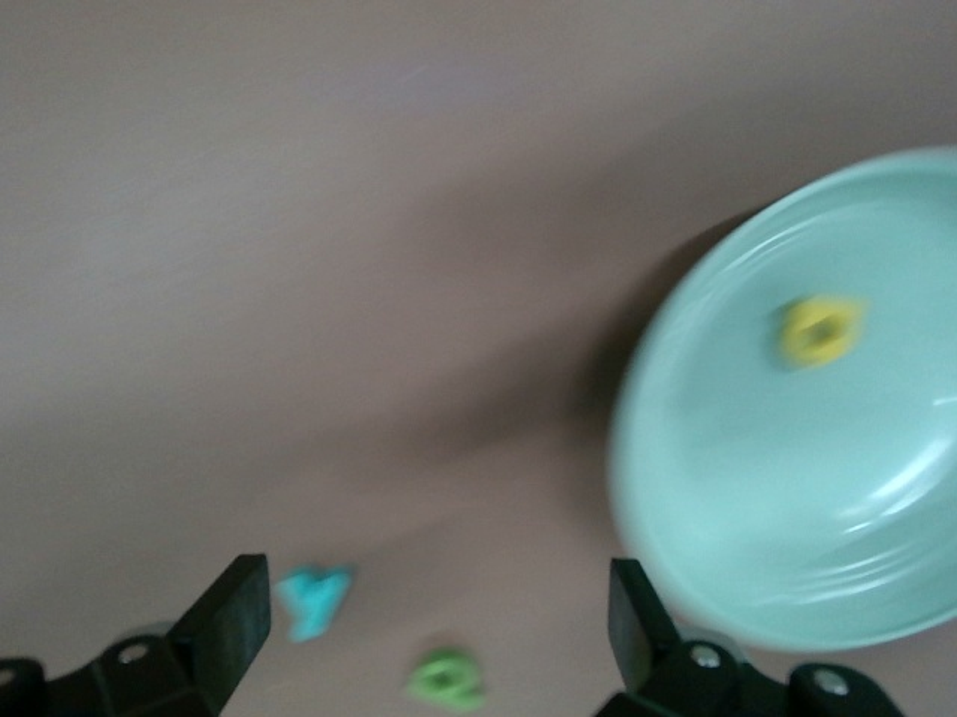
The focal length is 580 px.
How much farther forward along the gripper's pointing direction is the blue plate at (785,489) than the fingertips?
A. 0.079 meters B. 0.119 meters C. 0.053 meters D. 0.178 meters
A
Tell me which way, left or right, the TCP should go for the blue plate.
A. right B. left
A
